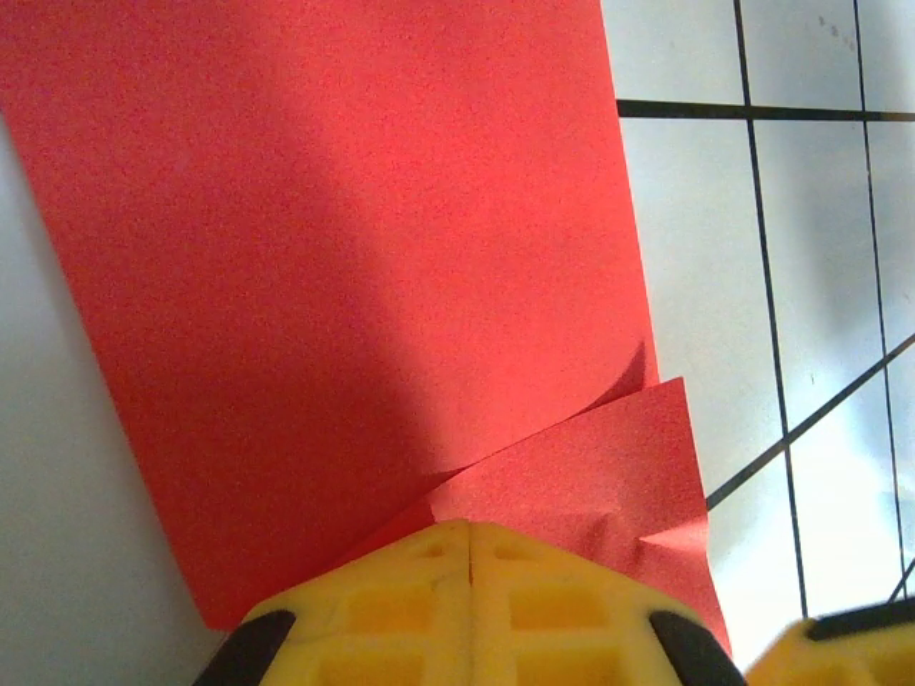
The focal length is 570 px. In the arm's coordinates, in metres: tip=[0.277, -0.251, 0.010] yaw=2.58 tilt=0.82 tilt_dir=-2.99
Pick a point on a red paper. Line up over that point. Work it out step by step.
Red paper: pixel (358, 286)
Going straight down, the gripper lands at: (453, 548)
Offset right in the image ≈ -0.019 m
Offset up in the image ≈ 0.043 m
Image right, in the arm's axes = (cos(yaw), sin(yaw)) = (cos(2.58), sin(2.58)) = (-0.846, 0.533)
Image up, in the arm's axes = (-sin(yaw), cos(yaw)) = (-0.533, -0.846)
Move = offset right * image right + offset up * image up = -0.019 * (-0.846, 0.533) + 0.043 * (-0.533, -0.846) = (-0.007, -0.047) m
New position = tip + move = (0.277, -0.251) + (-0.007, -0.047) = (0.270, -0.298) m
Length of the move = sqrt((-0.007)^2 + (-0.047)^2) = 0.048 m
Lined up to begin with (within 0.02 m)? 0.048 >= 0.02, so no
